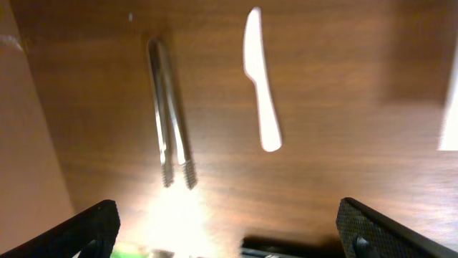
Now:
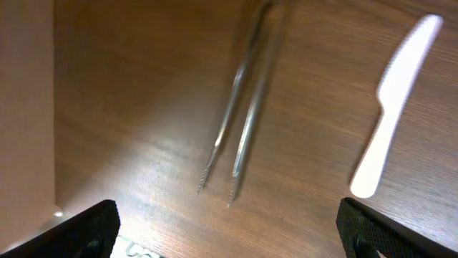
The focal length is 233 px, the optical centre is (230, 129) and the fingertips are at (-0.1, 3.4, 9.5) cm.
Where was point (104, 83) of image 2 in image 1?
[82, 130]
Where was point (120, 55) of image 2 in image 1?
[86, 107]
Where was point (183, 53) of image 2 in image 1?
[120, 91]
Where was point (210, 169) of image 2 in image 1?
[168, 167]
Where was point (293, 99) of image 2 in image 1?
[199, 97]
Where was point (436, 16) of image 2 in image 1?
[256, 8]
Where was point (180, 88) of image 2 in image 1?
[128, 116]
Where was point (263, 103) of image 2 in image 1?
[180, 106]
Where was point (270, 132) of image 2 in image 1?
[196, 125]
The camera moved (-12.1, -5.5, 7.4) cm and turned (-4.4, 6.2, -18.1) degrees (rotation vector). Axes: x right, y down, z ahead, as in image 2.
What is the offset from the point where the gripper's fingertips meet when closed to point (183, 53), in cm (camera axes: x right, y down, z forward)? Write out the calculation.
Same point in image 1: (120, 91)
Lens distortion: small
Without the rotation = (120, 91) rotated by (4.4, -6.2, 18.1) degrees = (107, 31)
Parallax in x = 107 - 183 = -76 px
Pixels from centre = 107 - 230 = -123 px
Depth = (focal length * move right - pixels from centre * move ahead) / parallax = (233 * (-12.1) - (-123) * 7.4) / (-76) = (-2819.3 - (-910.2)) / (-76) = -1909.1 / (-76) = 25.1 cm
Right of the camera = (x - centre x) * depth / focal length = (183 - 230) * 25.1 / 233 = -5.1 cm
Down from the camera = (y - centre y) * depth / focal length = (53 - 129) * 25.1 / 233 = -8.2 cm
From the fingertips = (right, down, depth) - fingertips = (-5.1, -8.2, 25.1) - (-0.1, 3.4, 9.5) = (-5.0, -11.6, 15.6) cm
Would the fingertips close on that exact spot? no
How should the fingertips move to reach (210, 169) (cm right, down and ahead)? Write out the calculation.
Same point in image 1: (168, 167)
Lens distortion: small
Without the rotation = (168, 167) rotated by (4.4, -6.2, 18.1) degrees = (135, 124)
Parallax in x = 135 - 210 = -75 px
Pixels from centre = 135 - 230 = -95 px
Depth = (focal length * move right - pixels from centre * move ahead) / parallax = (233 * (-12.1) - (-95) * 7.4) / (-75) = (-2819.3 - (-703)) / (-75) = -2116.3 / (-75) = 28.2 cm
Right of the camera = (x - centre x) * depth / focal length = (210 - 230) * 28.2 / 233 = -2.4 cm
Down from the camera = (y - centre y) * depth / focal length = (169 - 129) * 28.2 / 233 = 4.8 cm
From the fingertips = (right, down, depth) - fingertips = (-2.4, 4.8, 28.2) - (-0.1, 3.4, 9.5) = (-2.3, 1.4, 18.7) cm
Would the fingertips close on that exact spot? no
